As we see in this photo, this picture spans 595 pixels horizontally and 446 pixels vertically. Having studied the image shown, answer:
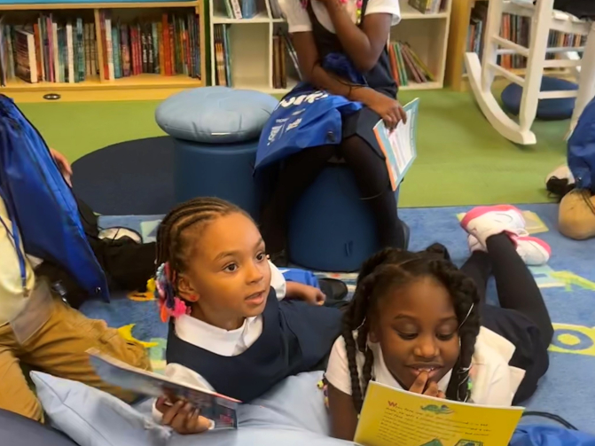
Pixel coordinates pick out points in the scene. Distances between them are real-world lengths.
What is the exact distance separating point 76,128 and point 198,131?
1150 mm

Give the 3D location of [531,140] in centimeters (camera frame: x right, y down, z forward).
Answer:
(90, -32, 277)

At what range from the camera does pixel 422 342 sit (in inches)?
41.2

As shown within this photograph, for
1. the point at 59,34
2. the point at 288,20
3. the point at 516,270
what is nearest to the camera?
the point at 516,270

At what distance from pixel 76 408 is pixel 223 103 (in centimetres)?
115

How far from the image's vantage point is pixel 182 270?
3.80 ft

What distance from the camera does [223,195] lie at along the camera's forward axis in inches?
79.4

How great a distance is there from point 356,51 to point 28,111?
5.70 feet

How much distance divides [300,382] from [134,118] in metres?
1.97

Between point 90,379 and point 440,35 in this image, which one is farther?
point 440,35

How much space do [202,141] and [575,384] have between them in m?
1.12

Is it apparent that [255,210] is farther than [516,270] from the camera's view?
Yes

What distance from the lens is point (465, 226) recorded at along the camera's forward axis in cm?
188

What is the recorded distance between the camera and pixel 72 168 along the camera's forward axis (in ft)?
8.29

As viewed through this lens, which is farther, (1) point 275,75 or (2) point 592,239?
(1) point 275,75

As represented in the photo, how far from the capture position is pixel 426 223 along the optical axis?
221cm

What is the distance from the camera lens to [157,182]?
2.46m

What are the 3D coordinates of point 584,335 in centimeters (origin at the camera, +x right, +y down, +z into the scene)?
(68, 27, 171)

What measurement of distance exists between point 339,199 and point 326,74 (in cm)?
36

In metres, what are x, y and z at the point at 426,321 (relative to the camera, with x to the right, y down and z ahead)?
(0.19, 0.14, 1.04)

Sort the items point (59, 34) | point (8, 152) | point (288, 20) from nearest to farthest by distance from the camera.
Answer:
point (8, 152) < point (288, 20) < point (59, 34)

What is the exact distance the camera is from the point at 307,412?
129cm

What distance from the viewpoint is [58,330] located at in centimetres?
145
